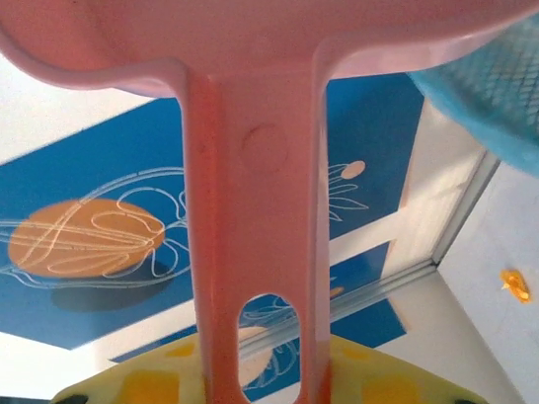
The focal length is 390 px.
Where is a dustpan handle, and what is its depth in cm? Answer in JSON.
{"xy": [257, 159], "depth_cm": 7.3}
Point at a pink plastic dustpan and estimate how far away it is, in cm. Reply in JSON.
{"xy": [261, 82], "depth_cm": 7.2}
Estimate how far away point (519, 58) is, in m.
0.118
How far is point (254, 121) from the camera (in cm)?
7.2
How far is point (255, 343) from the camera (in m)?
0.997
